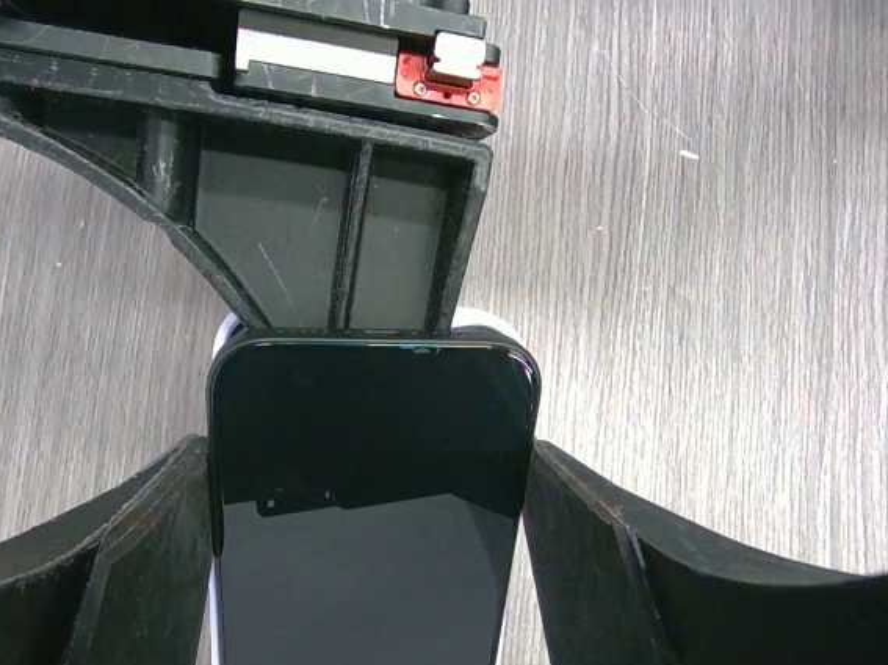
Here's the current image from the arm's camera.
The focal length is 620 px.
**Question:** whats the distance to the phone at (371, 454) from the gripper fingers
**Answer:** Distance is 19 millimeters.

